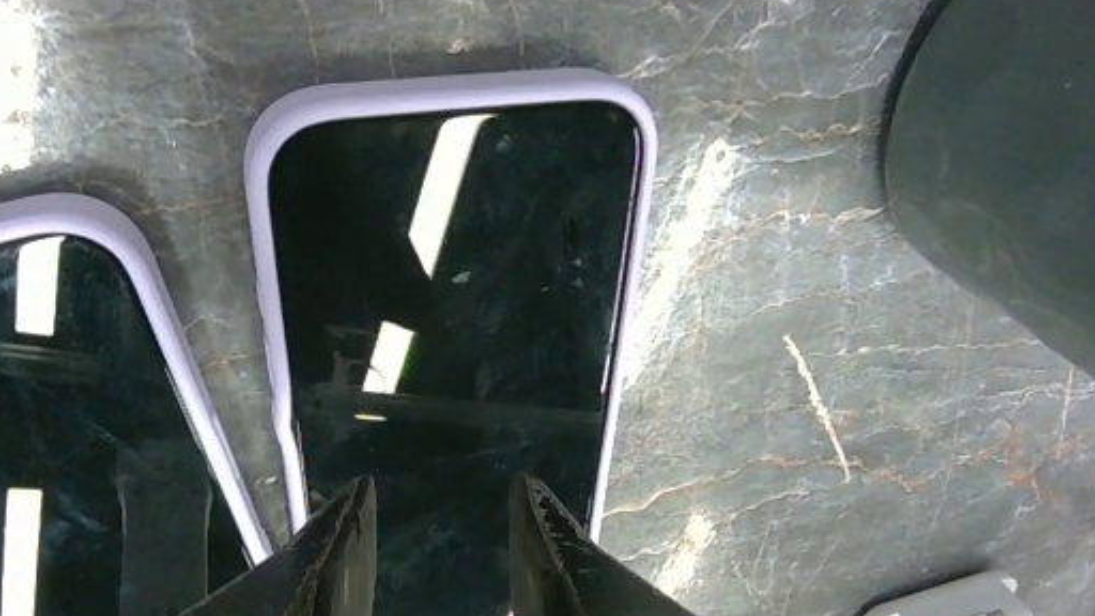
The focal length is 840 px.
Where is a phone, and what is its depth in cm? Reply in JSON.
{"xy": [450, 221], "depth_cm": 15.2}
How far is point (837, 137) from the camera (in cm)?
18.0
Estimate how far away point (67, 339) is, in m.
0.144
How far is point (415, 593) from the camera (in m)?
0.207
